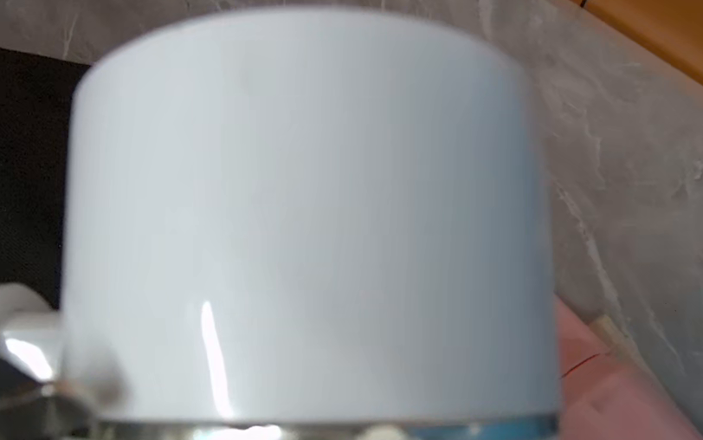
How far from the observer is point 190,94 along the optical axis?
0.183 feet

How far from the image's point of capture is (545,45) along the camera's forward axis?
1.378ft

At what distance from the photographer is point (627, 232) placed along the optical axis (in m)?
0.340

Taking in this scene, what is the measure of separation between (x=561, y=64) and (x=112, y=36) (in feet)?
0.963

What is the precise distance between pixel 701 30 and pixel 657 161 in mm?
119

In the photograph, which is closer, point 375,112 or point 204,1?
point 375,112

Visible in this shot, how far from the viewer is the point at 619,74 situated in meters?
0.412

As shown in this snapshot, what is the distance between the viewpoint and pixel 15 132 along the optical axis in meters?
0.279

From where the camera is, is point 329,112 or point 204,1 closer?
point 329,112

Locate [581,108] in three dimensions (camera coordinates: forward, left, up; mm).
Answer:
(391, -143, 62)

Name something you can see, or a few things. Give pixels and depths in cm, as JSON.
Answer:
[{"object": "white hair dryer", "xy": [309, 331], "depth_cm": 5.0}]

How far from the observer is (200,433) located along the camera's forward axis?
0.048 metres

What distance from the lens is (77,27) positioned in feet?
1.248

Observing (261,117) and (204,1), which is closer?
(261,117)

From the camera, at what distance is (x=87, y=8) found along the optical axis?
0.392m

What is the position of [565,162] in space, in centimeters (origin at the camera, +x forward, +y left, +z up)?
(36.4, -12.6, 2.9)

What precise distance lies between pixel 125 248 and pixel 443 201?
0.031 m
